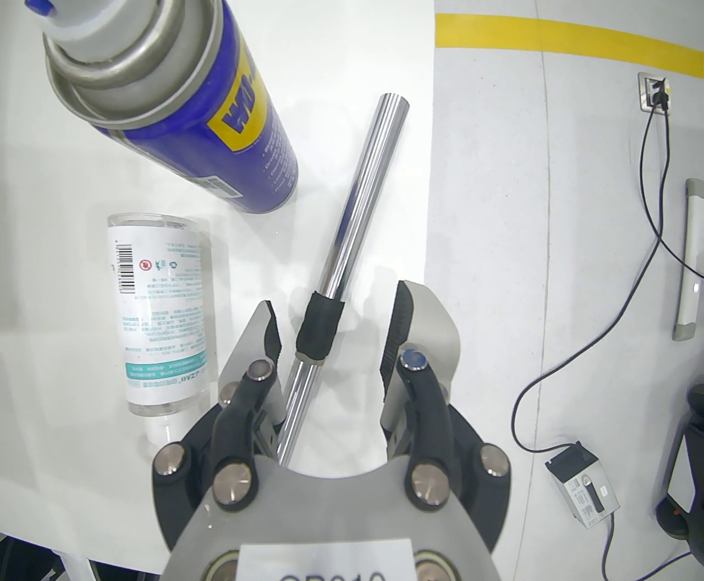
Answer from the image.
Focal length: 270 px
Q1. Depth-wise, which is further back, the surface at (614, 444) or the surface at (184, 107)?
A1. the surface at (614, 444)

Q2. Which is more close to camera, the surface at (597, 25) or the surface at (336, 149)?
A2. the surface at (336, 149)

Q3. How far does the camera sit from the surface at (517, 442)? Round it. Spell it out.
A3. seventy-five centimetres

